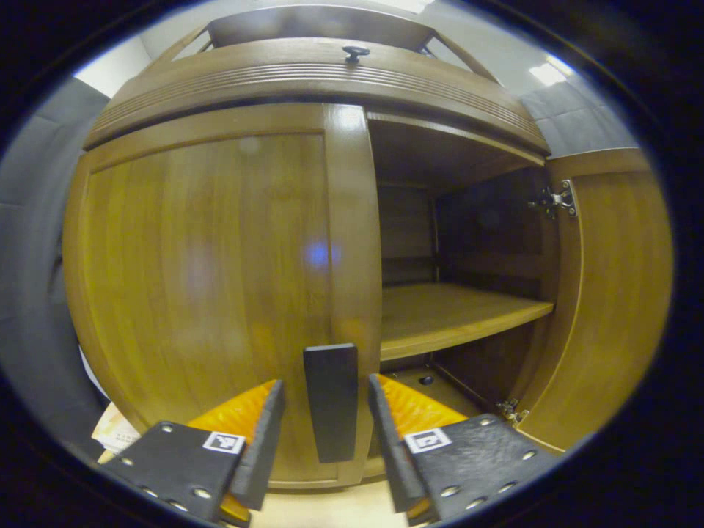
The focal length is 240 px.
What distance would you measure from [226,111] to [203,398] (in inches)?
10.18

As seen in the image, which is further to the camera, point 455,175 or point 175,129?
point 455,175

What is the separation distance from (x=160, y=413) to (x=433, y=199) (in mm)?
693

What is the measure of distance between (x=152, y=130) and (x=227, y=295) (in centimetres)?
17.0

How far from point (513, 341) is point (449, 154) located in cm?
35.7

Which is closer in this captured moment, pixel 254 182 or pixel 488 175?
pixel 254 182

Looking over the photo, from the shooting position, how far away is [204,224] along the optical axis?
0.411 ft

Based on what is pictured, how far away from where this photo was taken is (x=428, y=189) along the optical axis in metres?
0.554

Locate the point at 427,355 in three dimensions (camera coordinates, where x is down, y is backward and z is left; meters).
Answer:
(0.304, -0.628, -0.234)

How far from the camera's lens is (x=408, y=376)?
1.890ft

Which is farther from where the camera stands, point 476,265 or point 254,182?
point 476,265

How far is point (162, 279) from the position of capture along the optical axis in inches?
4.70

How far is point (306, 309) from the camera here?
145 millimetres

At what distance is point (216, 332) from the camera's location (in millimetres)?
131

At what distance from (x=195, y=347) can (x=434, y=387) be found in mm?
575

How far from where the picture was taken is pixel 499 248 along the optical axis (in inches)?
14.53

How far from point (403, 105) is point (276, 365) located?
0.872 ft

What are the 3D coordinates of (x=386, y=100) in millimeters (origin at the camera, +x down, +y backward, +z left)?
(-163, -158, -36)

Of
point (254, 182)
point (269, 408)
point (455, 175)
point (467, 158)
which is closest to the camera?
point (269, 408)

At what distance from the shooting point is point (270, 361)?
14.1cm

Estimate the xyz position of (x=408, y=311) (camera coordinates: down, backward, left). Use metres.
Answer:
(0.073, -0.312, -0.080)

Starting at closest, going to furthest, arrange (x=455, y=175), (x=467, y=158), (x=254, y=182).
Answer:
(x=254, y=182) < (x=467, y=158) < (x=455, y=175)

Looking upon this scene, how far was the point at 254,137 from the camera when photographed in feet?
0.422
